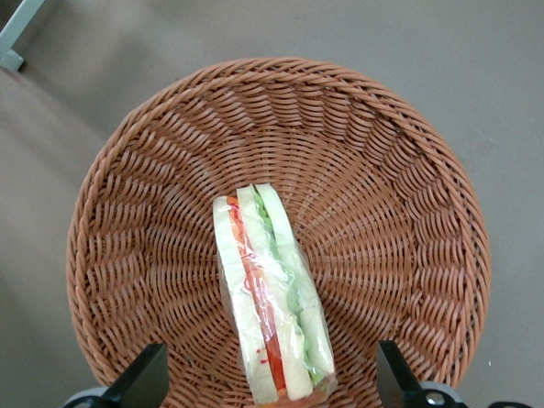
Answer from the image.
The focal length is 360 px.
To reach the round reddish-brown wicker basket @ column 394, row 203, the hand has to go right.
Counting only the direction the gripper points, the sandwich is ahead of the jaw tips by four centimetres.
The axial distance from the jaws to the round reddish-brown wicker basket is thirteen centimetres.
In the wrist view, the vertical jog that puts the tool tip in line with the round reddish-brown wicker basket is four centimetres up.
